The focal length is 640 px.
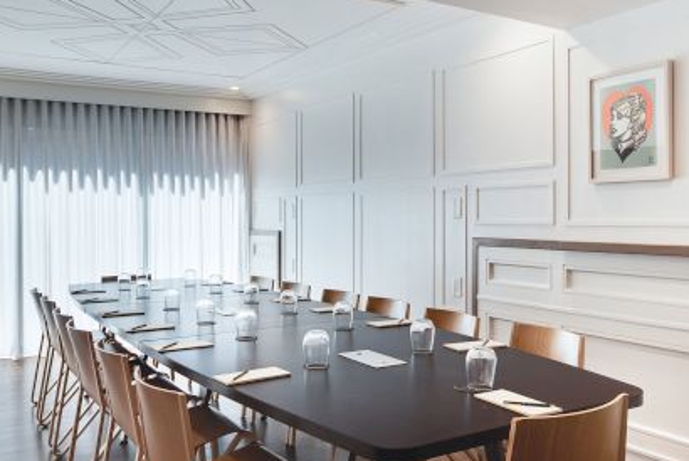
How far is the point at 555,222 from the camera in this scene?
392cm

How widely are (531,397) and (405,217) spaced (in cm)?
317

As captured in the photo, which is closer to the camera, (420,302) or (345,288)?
(420,302)

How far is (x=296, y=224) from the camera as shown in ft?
22.0

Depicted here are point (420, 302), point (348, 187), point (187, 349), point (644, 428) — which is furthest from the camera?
point (348, 187)

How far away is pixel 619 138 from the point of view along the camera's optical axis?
3.55 meters

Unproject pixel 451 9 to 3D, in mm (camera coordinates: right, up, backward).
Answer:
(715, 1482, -4295)

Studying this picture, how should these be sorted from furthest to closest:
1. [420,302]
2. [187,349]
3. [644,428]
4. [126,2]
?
[420,302]
[126,2]
[644,428]
[187,349]

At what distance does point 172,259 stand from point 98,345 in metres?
4.51

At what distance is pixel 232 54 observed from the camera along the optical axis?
558 cm

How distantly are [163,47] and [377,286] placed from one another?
106 inches

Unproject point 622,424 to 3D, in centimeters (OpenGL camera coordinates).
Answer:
(78, -55, -182)

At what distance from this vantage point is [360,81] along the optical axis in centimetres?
562

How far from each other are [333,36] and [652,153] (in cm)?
262

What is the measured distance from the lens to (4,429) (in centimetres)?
418

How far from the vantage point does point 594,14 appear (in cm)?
356

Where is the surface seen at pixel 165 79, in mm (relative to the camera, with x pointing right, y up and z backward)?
(-1845, 1550, -6583)

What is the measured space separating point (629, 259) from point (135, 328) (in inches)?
104

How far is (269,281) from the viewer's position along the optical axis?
5.29 m

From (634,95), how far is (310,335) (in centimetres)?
227

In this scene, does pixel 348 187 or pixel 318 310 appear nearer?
pixel 318 310

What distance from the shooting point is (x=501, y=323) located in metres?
4.29

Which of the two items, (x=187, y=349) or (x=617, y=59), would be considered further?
(x=617, y=59)
